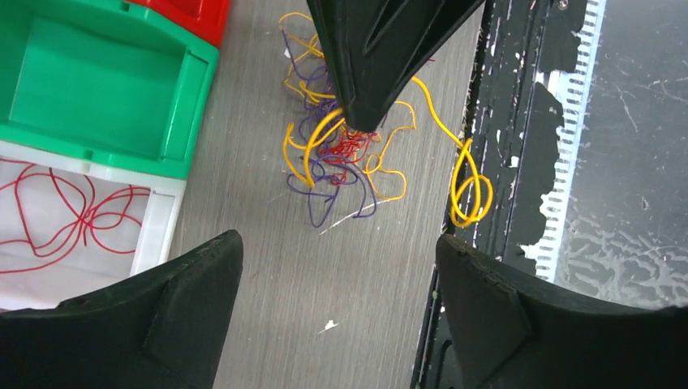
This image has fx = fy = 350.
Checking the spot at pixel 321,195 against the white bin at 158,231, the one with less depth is the white bin at 158,231.
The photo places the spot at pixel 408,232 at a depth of 37.2 centimetres.
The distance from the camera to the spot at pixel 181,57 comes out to 32.8 centimetres.
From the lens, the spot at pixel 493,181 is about 38.0 centimetres away.
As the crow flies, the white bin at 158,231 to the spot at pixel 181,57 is 16.3 centimetres.
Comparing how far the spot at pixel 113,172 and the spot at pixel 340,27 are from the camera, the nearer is the spot at pixel 340,27.
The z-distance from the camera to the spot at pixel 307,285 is 36.2 centimetres.
